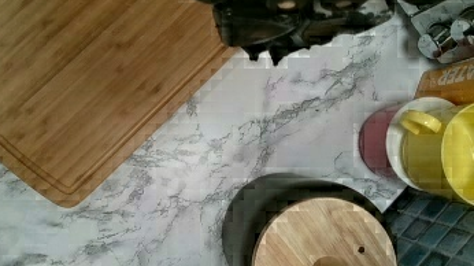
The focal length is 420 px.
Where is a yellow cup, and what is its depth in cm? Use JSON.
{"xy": [439, 137], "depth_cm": 43.1}
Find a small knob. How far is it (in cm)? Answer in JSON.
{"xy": [436, 41], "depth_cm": 53.8}
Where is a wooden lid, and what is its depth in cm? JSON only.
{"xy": [325, 231], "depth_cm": 40.6}
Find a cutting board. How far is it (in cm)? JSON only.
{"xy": [63, 55], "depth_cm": 53.0}
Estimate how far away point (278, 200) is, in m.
0.424
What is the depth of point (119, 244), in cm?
54.5
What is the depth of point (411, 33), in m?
0.588
